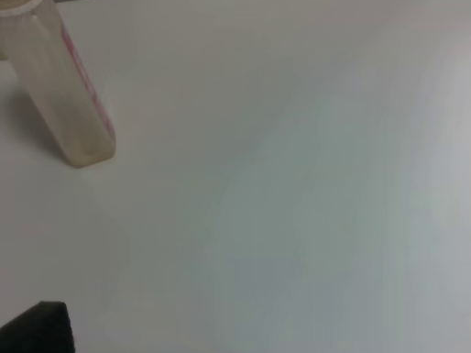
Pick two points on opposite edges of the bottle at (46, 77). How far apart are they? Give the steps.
Actual size ~ 4.0 cm
Endpoints: (25, 87), (81, 61)
Size in the image = sqrt((81 - 25)**2 + (87 - 61)**2) = 62 px
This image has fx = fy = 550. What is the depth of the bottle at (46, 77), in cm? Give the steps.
Distance from the camera = focal length * actual size / size in the image = 550 * 4.0 / 62 = 35.5 cm
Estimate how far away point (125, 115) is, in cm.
47.5
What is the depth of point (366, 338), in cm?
34.4
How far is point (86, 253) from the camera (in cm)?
39.1
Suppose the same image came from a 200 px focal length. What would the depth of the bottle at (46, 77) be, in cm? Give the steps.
Distance from the camera = focal length * actual size / size in the image = 200 * 4.0 / 62 = 12.9 cm
